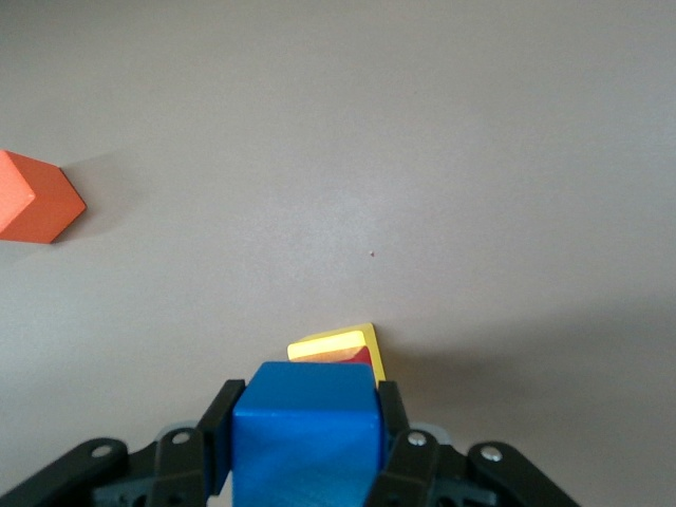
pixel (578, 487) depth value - 26.3 cm
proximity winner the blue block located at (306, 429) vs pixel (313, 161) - the blue block located at (306, 429)
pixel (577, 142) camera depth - 27.6 cm
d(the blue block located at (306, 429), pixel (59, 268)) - 32.2 cm
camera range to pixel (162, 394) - 32.3 cm
